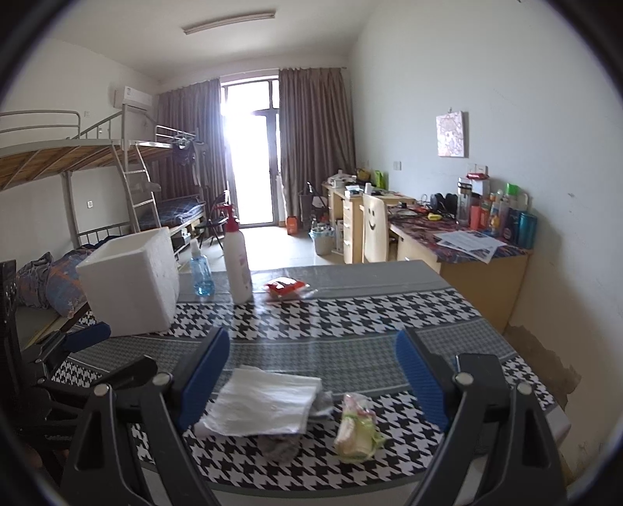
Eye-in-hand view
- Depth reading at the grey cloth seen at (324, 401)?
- Around 231 mm.
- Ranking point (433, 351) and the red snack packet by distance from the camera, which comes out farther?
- The red snack packet is further away.
